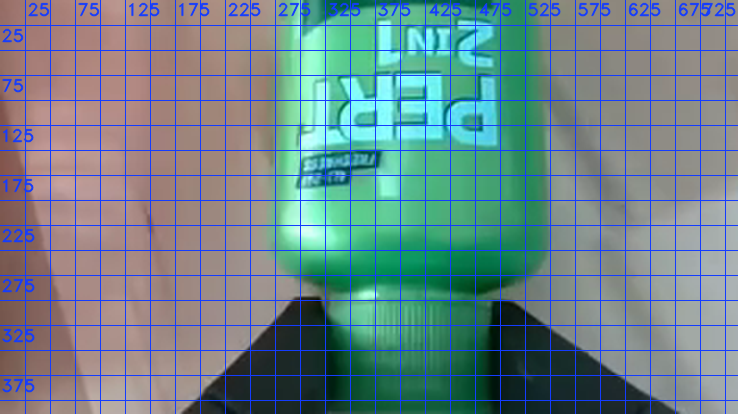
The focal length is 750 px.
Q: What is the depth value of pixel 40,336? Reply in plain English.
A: The depth is 0.115 m.
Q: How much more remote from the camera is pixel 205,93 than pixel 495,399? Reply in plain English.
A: Around 0.029 m deeper.
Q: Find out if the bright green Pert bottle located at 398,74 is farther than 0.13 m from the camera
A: Nope.
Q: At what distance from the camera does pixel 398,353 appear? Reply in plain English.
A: I'd estimate 0.089 m.
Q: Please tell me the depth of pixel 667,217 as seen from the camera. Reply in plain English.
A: 0.109 m or so.
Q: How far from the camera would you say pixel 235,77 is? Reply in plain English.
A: Depth: 0.120 m.
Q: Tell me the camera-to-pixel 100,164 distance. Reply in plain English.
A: It's about 0.120 m away.
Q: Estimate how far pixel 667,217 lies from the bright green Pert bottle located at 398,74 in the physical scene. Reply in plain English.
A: It's about 0.047 m.
